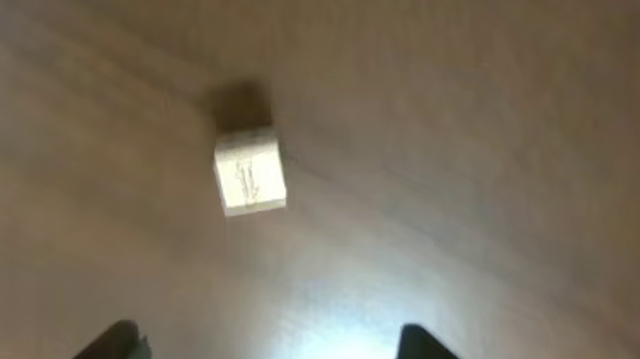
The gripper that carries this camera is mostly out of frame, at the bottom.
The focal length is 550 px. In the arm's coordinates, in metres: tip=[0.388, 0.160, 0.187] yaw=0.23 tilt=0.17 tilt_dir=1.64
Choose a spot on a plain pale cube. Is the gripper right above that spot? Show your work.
Plain pale cube: pixel (245, 152)
Going straight down, the gripper lands at: (257, 118)
Error right in the image ≈ -0.006 m
Error up in the image ≈ -0.010 m
Image right, in the arm's axes = (cos(yaw), sin(yaw)) = (cos(0.23), sin(0.23)) = (0.974, 0.228)
Image up, in the arm's axes = (-sin(yaw), cos(yaw)) = (-0.228, 0.974)
Move = error right × image right + error up × image up = -0.006 × (0.974, 0.228) + (-0.010) × (-0.228, 0.974) = (-0.004, -0.011) m
Goal = tip + move = (0.388, 0.160) + (-0.004, -0.011) = (0.384, 0.149) m
Distance to move = √((-0.004)² + (-0.011)²) = 0.012 m
Lined up (within 0.02 m)? 0.012 < 0.02, so yes
